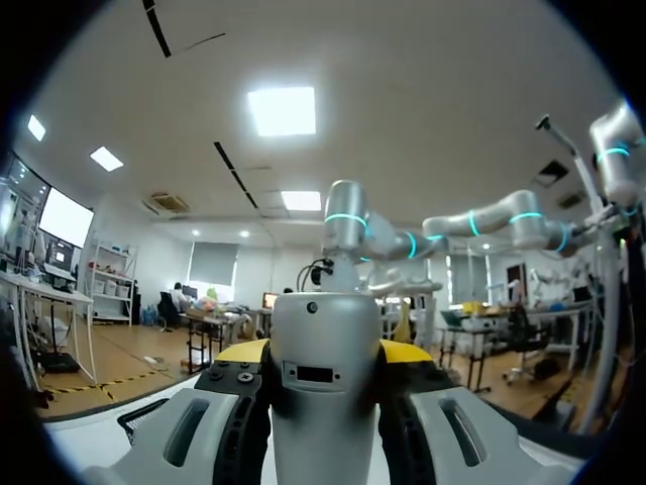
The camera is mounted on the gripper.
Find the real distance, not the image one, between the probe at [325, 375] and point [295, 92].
196 cm
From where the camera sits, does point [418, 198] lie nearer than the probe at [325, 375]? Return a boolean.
false
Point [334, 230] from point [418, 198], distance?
313 cm
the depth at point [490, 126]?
149 cm
